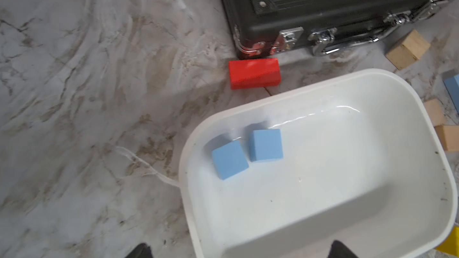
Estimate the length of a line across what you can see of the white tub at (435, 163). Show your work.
Actual size ≈ 24.6 cm
Edge pixels: (190, 235), (445, 155)
Apparent size = √((445 − 190)² + (235 − 155)²) = 267 px
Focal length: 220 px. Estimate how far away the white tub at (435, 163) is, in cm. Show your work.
Distance = focal length × actual size ÷ apparent size = 220 × 24.6 ÷ 267 = 20.3 cm
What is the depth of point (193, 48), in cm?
26.5
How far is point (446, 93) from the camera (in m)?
0.307
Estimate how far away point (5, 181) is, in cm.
21.4
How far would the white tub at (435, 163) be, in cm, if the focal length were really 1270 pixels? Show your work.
Distance = focal length × actual size ÷ apparent size = 1270 × 24.6 ÷ 267 = 117.0 cm
